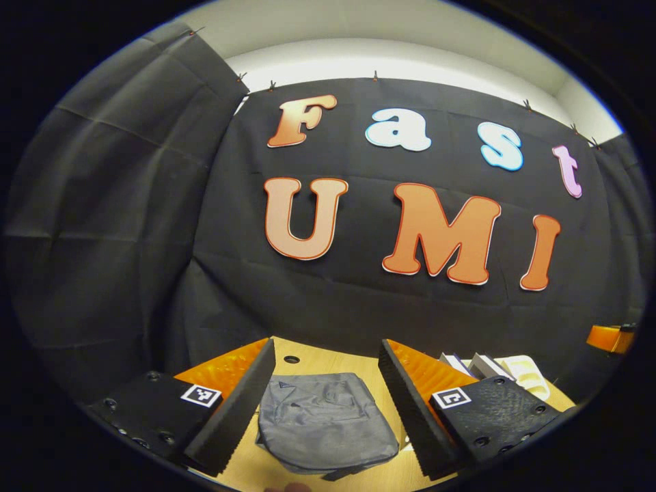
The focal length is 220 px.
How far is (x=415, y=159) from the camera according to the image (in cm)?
62.8

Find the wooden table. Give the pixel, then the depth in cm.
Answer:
[307,356], 70.1 cm

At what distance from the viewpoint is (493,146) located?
53.7 centimetres

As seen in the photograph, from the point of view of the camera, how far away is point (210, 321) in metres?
0.815

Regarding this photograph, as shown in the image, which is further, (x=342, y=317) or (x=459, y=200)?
(x=342, y=317)

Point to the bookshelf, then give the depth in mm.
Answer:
(488,367), 299 mm

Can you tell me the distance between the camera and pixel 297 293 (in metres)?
0.777

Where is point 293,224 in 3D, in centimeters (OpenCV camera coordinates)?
(-12.2, -8.7, 76.5)

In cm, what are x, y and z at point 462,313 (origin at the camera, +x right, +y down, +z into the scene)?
(48.0, 27.0, 64.0)

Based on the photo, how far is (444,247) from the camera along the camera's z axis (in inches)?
24.87

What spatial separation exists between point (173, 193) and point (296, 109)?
63.8cm

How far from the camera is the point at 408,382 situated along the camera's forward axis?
0.269 ft

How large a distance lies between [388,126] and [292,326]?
36.56 inches

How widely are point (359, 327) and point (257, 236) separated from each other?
0.541 meters

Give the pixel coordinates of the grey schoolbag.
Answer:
(324, 424)

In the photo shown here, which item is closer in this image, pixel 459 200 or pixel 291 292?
pixel 459 200

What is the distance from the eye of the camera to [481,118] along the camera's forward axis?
53.2 cm

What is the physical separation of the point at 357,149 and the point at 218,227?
2.153ft

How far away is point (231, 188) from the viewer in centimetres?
82.3
